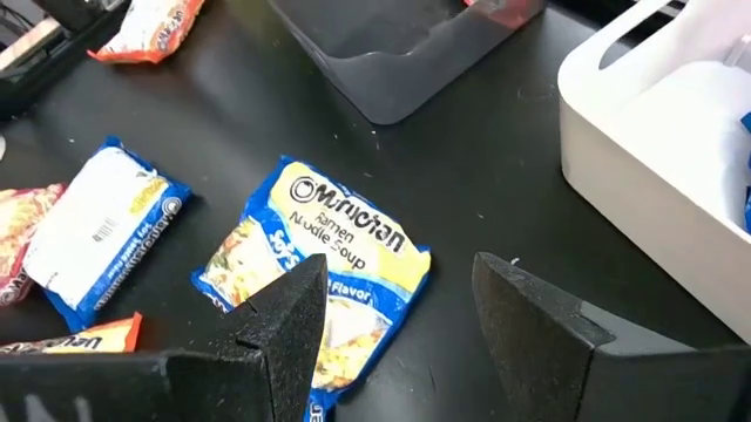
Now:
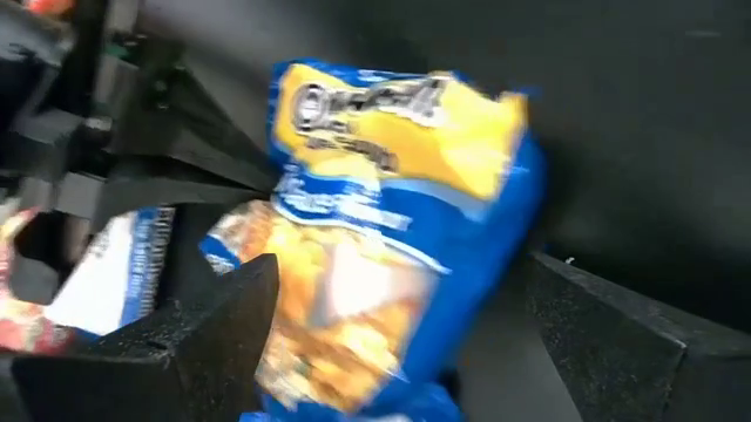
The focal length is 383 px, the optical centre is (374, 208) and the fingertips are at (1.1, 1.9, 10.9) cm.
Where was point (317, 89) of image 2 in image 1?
[311, 180]
